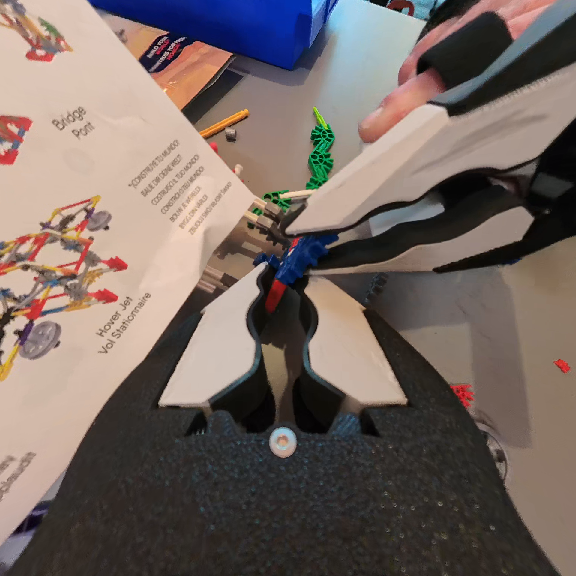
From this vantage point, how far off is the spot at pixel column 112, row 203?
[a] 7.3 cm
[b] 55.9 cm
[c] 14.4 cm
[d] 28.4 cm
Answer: [a]
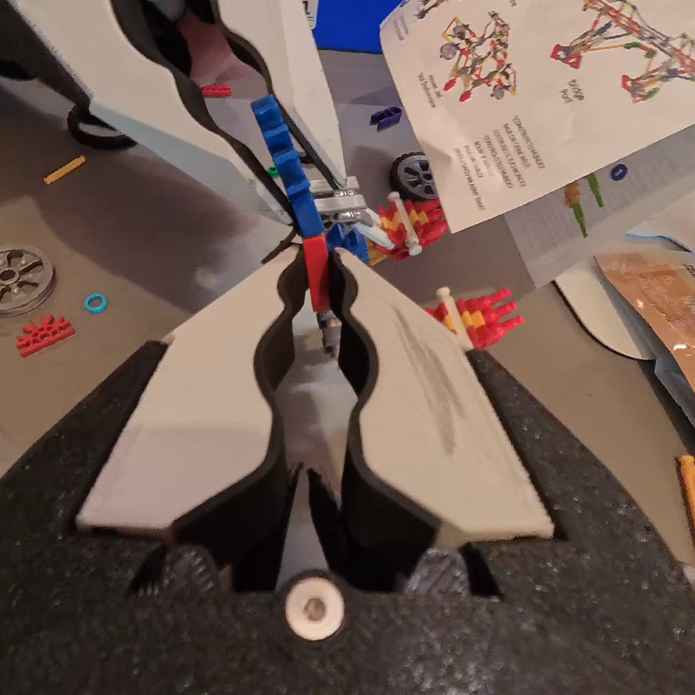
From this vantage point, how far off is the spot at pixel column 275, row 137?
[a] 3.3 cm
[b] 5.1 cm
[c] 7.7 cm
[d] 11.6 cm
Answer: [d]
